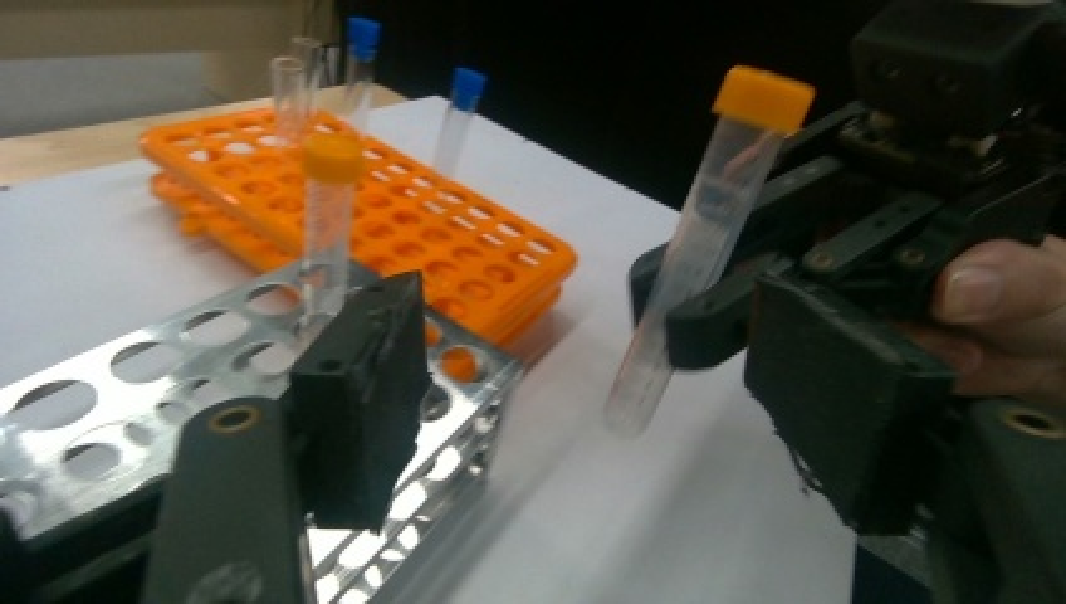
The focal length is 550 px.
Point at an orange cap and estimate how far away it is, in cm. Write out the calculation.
Pixel: (765, 99)
Edges: (722, 85), (806, 113)
Span in pixels = sqrt((806 - 722)^2 + (113 - 85)^2) = 89 px
True span: about 2.1 cm
Distance = focal length * true span / span in pixels = 550 * 2.1 / 89 = 13.0 cm
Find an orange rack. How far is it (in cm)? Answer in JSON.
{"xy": [494, 262], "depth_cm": 29.7}
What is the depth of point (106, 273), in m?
0.29
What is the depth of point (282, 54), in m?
1.66
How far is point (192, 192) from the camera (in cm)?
32.5
